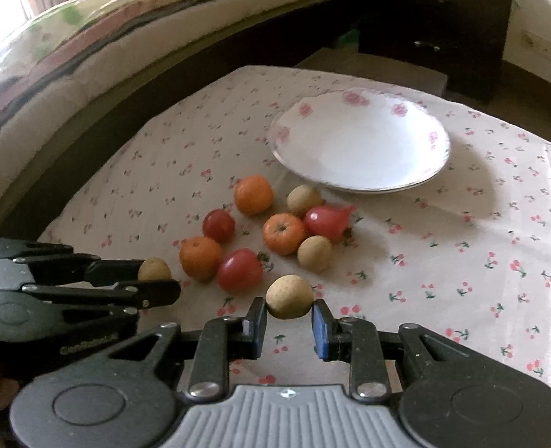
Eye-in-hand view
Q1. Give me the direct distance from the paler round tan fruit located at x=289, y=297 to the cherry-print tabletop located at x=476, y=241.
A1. 18.2 centimetres.

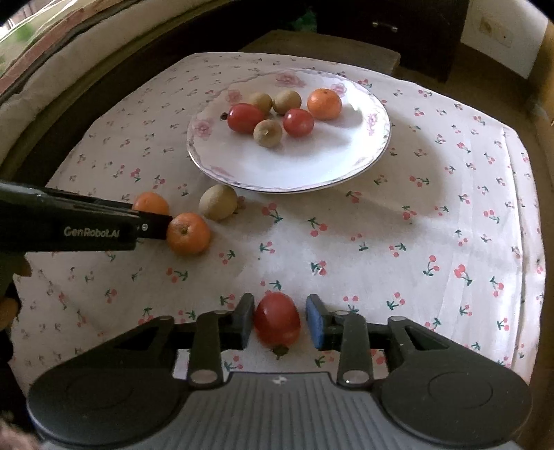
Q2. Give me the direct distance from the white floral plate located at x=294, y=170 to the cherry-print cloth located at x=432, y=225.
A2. 12.6 centimetres.

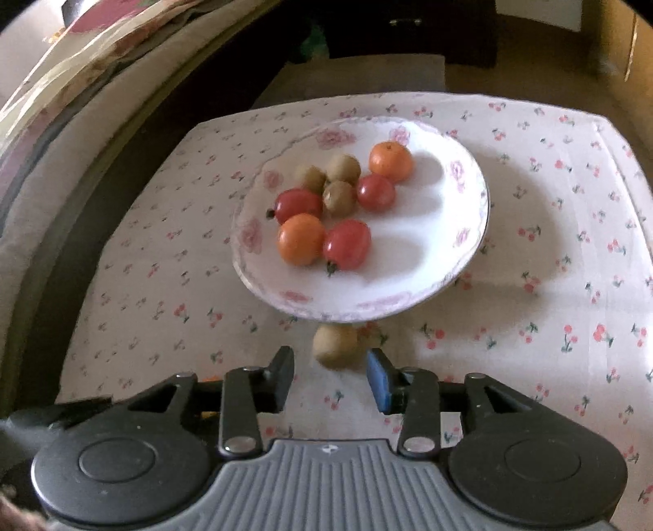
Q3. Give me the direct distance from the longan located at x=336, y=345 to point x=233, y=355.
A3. 8.2 centimetres.

